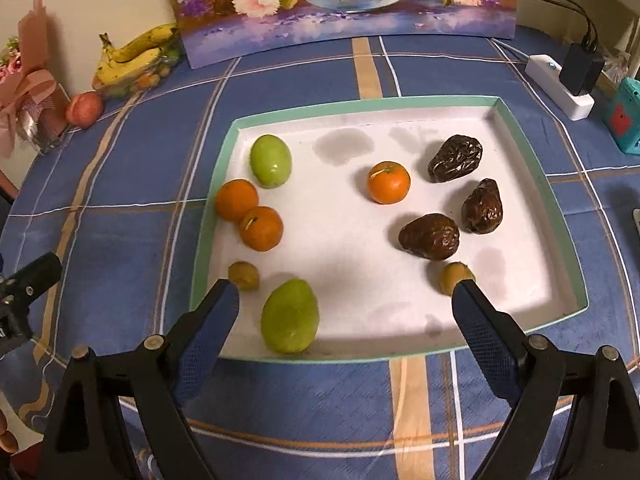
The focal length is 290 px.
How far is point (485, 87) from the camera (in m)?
0.319
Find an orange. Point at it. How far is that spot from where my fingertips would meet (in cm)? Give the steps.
Where the fingertips would meet: at (345, 283), depth ≈ 12.9 cm
Orange: at (236, 197), depth ≈ 22.7 cm
Forward = object depth − fingertip depth = 22.7 − 12.9 = 9.8 cm
Right of the fingertips ≈ -8.9 cm
Down from the fingertips ≈ -4.1 cm
Straight-line distance = √(forward² + right² + down²) = √(9.8² + (-8.9)² + (-4.1)²) = 13.9 cm
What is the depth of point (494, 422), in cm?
13.8
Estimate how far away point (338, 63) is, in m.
0.366
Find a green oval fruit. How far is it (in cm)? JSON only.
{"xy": [291, 308], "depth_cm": 17.3}
